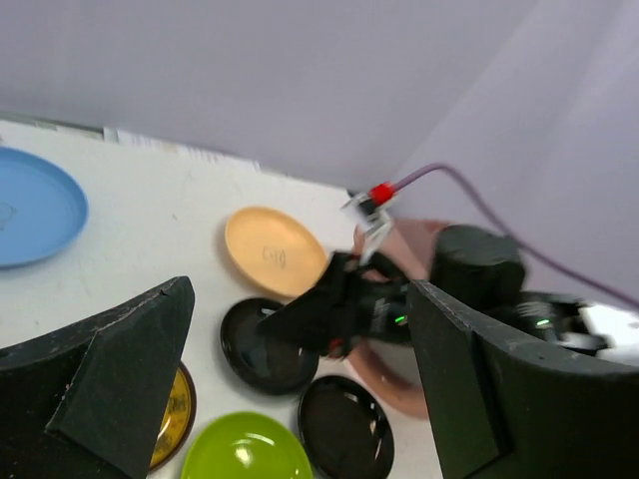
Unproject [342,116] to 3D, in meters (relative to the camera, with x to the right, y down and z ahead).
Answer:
(0.070, -0.289, 0.891)

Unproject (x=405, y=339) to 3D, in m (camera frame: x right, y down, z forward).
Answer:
(0.087, 0.089, 0.361)

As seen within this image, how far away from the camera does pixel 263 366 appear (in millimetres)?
521

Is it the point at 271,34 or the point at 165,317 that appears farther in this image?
the point at 271,34

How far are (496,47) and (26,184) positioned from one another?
965mm

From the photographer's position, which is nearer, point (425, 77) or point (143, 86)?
point (143, 86)

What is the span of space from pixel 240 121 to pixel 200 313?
0.438 metres

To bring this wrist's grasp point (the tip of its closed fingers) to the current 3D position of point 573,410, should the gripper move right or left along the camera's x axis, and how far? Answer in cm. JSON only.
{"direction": "right", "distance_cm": 4.2}

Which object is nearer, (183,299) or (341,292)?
(183,299)

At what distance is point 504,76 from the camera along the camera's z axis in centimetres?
88.8

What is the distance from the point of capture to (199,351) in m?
0.497

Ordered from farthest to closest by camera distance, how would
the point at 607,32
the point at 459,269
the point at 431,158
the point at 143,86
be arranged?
1. the point at 431,158
2. the point at 607,32
3. the point at 143,86
4. the point at 459,269

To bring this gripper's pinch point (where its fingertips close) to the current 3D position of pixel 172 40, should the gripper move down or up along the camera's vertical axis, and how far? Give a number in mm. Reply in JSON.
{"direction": "up", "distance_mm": 349}

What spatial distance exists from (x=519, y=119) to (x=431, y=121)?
214 millimetres

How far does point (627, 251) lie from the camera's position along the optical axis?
69.7 cm

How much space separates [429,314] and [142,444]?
3.58 inches

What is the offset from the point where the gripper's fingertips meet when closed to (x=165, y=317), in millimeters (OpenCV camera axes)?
(-41, 7, -25)

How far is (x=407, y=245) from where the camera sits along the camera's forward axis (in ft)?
2.546

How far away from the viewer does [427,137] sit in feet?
3.429

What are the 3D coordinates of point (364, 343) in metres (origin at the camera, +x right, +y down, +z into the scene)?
(0.085, 0.162, 0.633)

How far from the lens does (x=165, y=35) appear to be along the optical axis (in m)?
0.624

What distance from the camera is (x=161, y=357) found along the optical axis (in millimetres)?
121

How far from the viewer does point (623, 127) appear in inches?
27.97

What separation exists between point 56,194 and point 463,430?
0.597 m

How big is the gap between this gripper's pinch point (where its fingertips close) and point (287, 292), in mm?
498

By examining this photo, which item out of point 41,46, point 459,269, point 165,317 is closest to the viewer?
point 165,317

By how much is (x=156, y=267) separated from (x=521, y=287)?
17.86 inches
